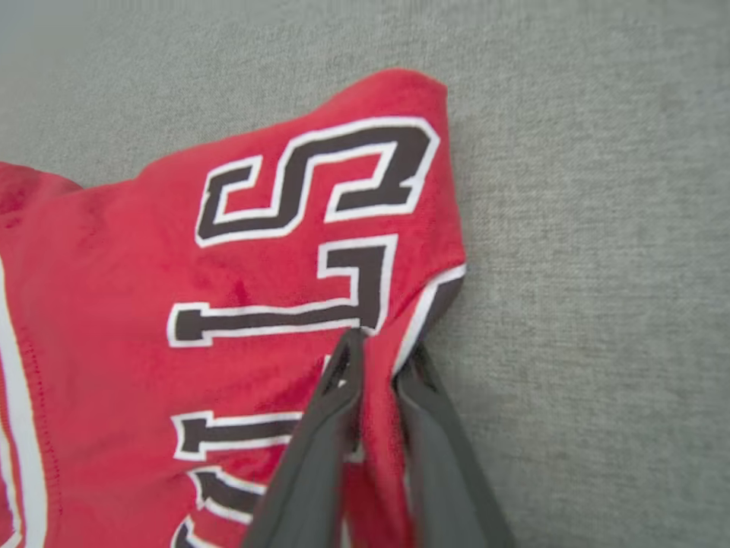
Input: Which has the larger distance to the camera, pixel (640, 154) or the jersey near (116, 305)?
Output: The jersey near (116, 305) is the more distant one.
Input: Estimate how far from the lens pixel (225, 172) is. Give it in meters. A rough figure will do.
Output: Estimated at 0.11 m.
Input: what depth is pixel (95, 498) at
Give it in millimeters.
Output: Around 110 mm.
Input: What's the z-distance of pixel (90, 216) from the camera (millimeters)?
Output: About 128 mm.
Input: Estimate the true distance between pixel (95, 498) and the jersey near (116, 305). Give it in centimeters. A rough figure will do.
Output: Somewhere around 6 cm.
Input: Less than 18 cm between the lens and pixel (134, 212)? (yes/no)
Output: yes
